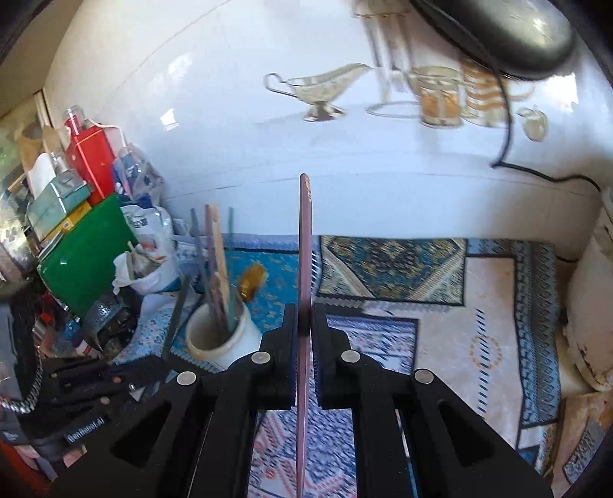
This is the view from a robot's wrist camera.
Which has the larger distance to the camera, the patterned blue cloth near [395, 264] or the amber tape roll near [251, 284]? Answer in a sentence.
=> Depth comparison of the patterned blue cloth near [395, 264] and the amber tape roll near [251, 284]: the farther is the patterned blue cloth.
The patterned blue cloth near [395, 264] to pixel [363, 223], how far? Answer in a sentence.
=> The real-world distance between the patterned blue cloth near [395, 264] and pixel [363, 223] is approximately 0.084 m.
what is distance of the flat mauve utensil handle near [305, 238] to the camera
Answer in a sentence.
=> The flat mauve utensil handle near [305, 238] lies at roughly 0.128 m from the camera.
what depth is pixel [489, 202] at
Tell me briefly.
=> The distance between the lens and pixel [489, 202] is 0.245 m.
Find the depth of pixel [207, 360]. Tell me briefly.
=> The camera's distance to pixel [207, 360] comes out to 0.244 m.
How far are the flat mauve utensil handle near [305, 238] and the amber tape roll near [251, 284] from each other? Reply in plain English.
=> Straight-line distance, the flat mauve utensil handle near [305, 238] to the amber tape roll near [251, 284]: 0.143 m.
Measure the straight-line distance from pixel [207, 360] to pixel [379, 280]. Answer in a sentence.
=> The segment joining pixel [207, 360] and pixel [379, 280] has a length of 0.282 m.
